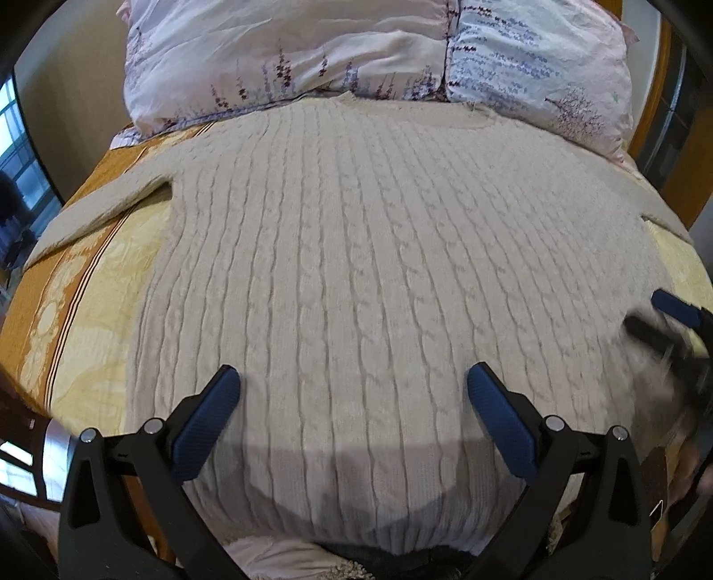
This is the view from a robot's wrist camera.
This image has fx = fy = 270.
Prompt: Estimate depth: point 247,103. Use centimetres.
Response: 29.8 centimetres.

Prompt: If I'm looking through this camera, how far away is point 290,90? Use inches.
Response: 11.5 inches.

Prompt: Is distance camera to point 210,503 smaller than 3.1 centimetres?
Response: No.

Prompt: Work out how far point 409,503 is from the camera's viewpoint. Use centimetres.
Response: 8.1 centimetres.

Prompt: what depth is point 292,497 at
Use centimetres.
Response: 8.2 centimetres.

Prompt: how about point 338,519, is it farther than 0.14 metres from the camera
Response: No.

